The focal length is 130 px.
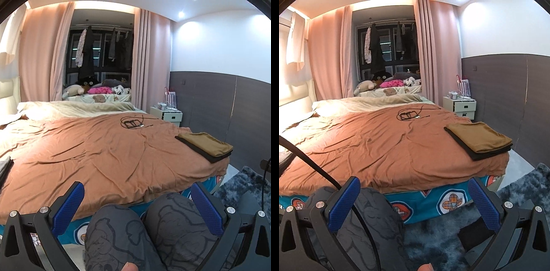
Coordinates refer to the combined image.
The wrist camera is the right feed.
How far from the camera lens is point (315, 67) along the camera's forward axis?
1.50 metres

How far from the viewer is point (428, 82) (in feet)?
6.98

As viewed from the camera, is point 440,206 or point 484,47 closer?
point 440,206

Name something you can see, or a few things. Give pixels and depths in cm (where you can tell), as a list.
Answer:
- folded tan garment [480, 136]: 61.6 cm
- shaggy blue-grey rug [536, 198]
- white nightstand [460, 105]: 195.0 cm

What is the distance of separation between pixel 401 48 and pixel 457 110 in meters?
1.68

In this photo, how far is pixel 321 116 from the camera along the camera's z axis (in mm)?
1265

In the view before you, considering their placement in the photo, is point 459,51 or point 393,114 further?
point 459,51

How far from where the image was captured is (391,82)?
2.16 meters

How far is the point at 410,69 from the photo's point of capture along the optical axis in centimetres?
275.8

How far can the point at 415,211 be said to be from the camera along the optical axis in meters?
0.51

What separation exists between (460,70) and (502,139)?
1.92 meters

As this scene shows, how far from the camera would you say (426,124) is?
89.0 cm

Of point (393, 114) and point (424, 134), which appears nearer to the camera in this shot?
point (424, 134)

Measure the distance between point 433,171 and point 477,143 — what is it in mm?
259

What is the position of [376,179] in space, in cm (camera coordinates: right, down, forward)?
(-14.1, 15.9, 45.3)

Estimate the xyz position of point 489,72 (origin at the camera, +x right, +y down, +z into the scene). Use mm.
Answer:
(1021, -866, 1445)

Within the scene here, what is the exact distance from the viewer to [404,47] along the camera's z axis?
2233 mm

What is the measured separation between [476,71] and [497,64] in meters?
0.44
